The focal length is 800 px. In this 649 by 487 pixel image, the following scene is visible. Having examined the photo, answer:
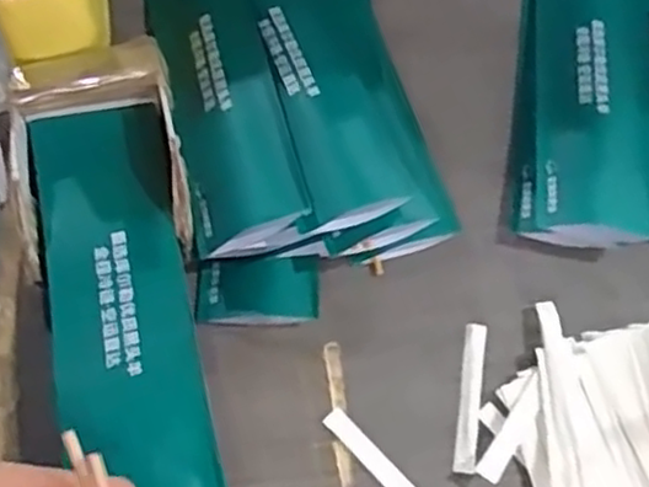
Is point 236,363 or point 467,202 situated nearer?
point 236,363

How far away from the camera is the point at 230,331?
0.500m

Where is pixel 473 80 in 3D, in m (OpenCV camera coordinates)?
(0.112, -0.124, 0.599)

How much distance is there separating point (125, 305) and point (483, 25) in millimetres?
345

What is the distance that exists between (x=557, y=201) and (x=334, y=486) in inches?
9.10

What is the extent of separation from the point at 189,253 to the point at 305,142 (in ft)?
0.337

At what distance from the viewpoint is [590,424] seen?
0.482 metres

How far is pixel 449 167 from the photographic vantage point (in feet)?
1.889

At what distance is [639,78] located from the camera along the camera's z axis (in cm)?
57.2

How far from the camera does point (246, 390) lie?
0.489 m

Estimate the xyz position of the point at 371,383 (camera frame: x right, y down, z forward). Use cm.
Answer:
(2.8, 8.5, 49.9)

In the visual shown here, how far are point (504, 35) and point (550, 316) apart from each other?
0.225 m

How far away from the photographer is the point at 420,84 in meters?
0.612

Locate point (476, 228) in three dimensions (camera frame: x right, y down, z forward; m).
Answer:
(0.102, -0.011, 0.543)

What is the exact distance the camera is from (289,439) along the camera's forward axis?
18.95 inches

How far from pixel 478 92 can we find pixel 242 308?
0.245 metres

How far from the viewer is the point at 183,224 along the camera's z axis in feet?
1.645

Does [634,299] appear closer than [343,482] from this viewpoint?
No

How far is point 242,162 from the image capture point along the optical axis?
0.506 meters

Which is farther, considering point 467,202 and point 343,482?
point 467,202

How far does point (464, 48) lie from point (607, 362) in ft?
0.839
